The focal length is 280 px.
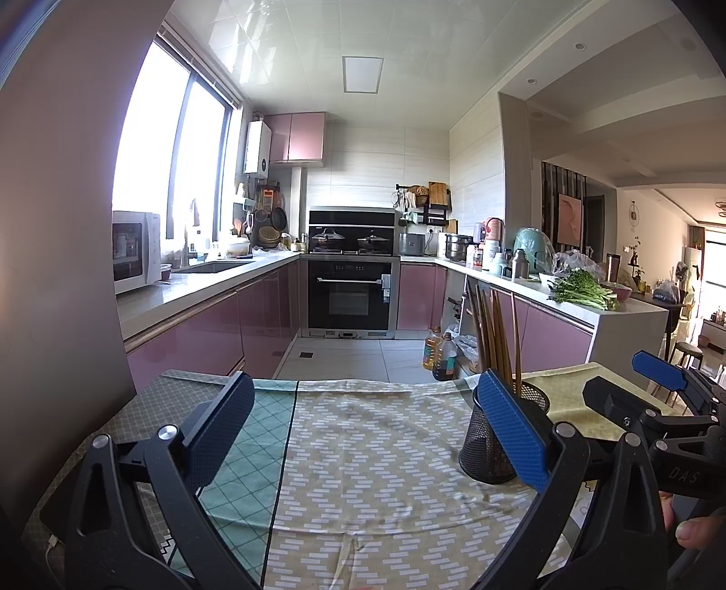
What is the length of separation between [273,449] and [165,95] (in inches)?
76.45

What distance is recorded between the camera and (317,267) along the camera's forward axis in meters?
2.503

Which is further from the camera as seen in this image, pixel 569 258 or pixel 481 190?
pixel 481 190

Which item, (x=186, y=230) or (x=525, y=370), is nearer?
(x=525, y=370)

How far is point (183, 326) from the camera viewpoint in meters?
0.682

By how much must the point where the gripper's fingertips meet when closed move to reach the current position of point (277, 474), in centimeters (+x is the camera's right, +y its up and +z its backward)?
(-10.0, -17.0, -12.7)

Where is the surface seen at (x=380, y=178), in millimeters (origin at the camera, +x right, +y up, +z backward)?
(160, 1266, -2892)

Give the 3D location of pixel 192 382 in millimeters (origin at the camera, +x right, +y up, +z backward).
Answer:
(-309, -159, -413)

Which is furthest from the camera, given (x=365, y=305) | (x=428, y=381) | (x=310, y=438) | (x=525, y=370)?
(x=365, y=305)

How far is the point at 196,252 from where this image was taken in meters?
1.448

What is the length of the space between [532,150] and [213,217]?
3.744m

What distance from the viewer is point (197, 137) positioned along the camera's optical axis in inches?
63.15

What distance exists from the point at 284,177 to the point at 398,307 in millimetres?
1851

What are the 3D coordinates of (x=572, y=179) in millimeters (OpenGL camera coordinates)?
(3026, 1660, -3002)

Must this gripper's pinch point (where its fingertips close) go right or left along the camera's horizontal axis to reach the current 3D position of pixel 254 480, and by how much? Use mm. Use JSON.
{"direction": "left", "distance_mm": 123}

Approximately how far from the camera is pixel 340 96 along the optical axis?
2.131 m

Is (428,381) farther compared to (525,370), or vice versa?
(428,381)

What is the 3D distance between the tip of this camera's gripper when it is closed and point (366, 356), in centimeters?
222.4

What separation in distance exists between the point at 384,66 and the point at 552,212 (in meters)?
2.895

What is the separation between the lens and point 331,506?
0.222 m

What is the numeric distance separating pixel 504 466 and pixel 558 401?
234 mm

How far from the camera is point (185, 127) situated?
1402 mm

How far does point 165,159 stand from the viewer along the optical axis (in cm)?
126.6

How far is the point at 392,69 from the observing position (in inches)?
64.02

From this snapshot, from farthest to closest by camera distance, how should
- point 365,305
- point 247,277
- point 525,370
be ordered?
point 365,305 → point 247,277 → point 525,370

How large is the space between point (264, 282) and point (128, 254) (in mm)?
947

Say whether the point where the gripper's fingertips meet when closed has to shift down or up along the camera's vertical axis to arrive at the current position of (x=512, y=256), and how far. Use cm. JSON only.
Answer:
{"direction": "up", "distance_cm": 27.5}
